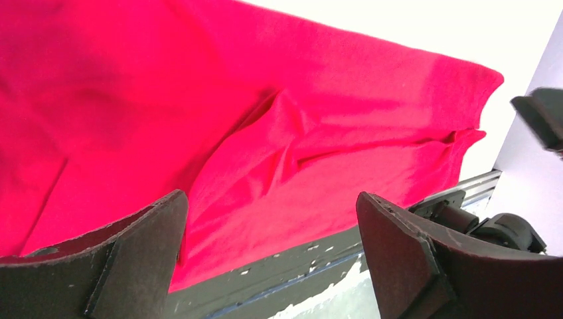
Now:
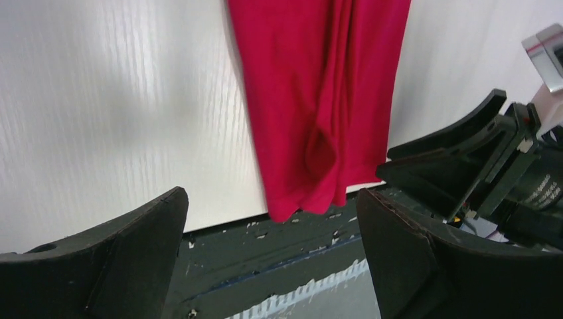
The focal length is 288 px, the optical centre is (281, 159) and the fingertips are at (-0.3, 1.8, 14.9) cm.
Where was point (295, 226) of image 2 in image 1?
[276, 260]
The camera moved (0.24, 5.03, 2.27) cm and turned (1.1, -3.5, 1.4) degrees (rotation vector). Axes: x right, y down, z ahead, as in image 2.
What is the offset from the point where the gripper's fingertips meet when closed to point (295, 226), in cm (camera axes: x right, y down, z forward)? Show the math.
Same point in image 1: (276, 260)
Lens distortion: small
With the camera's turn undone = (276, 260) rotated by (-1.1, 3.5, -1.4) degrees = (296, 266)
Disparity in y = 266 − 226 = 40 px
Pixels from centre = 266 − 159 = 107 px
Depth = (focal length × move down − pixels from centre × move ahead) ÷ disparity = (288 × 5.03 − 107 × 2.27) ÷ 40 = (1448.64 − 242.89) ÷ 40 = 1205.75 ÷ 40 = 30.1 cm
Right of the camera = (x − centre x) × depth ÷ focal length = (295 − 281) × 30.1 ÷ 288 = 1.5 cm
Down from the camera = (y − centre y) × depth ÷ focal length = (226 − 159) × 30.1 ÷ 288 = 7.0 cm
Offset = (right, down, depth) − fingertips = (1.5, 7.0, 30.1) − (-0.3, 1.8, 14.9) = (1.8, 5.2, 15.2) cm
Between the fingers? no
